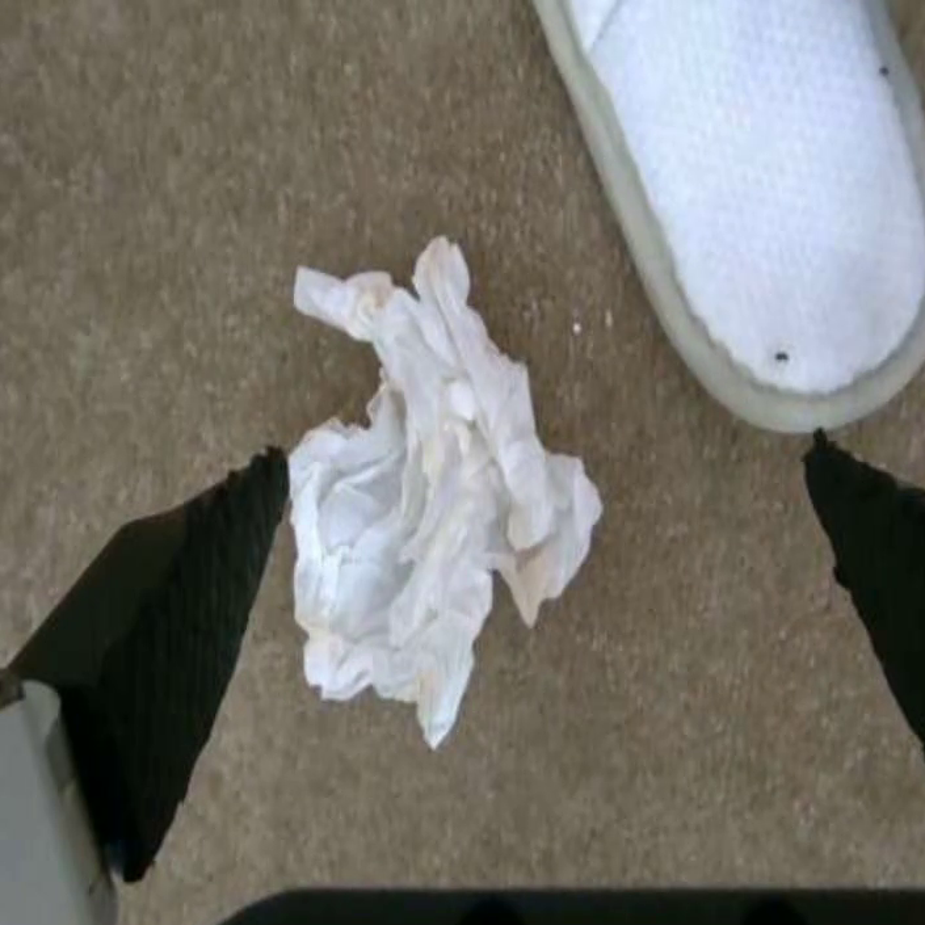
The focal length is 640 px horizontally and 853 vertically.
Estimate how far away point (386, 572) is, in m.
0.182
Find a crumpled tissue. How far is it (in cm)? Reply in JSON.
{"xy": [433, 491], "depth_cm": 17.6}
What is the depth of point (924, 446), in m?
0.201
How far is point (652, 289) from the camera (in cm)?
18.1
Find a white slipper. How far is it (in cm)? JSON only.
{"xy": [776, 196], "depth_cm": 17.6}
